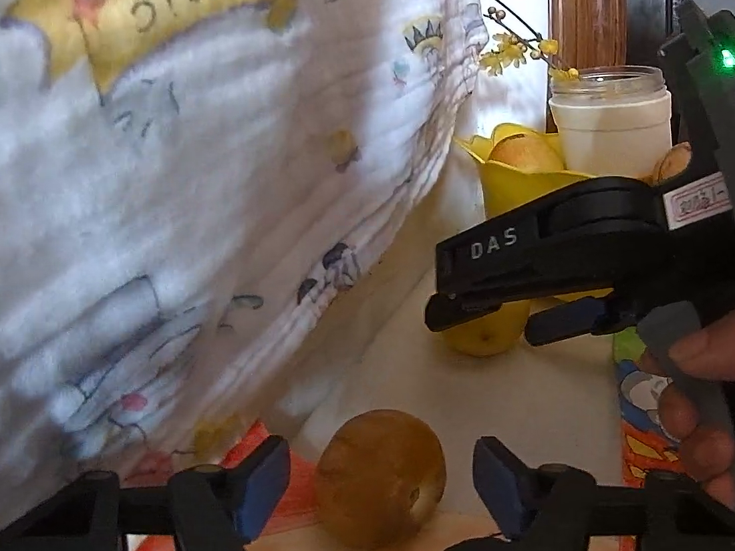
Starting at the white jar in the picture, which direction, left or right, leads horizontally to the brown round fruit near column 382, row 473?
Left.
If you cut out the brown round fruit near column 382, row 473 and the white jar and pasted them in a row keeping their left-to-right order, which would be leftmost, the white jar or the brown round fruit near column 382, row 473?
The brown round fruit.
Moving at the same steady speed straight from the camera, which could the gripper reach first, the brown round fruit near column 382, row 473 or the white jar?
The brown round fruit.
Picture a shutter sliding down over the image from the top. Which gets covered first: the white jar or the brown round fruit near column 382, row 473?
The white jar.
Taking x to grow rightward, would the offset dx = x_object - x_centre for the patterned white cloth near column 144, row 107 be negative or positive?
Negative.
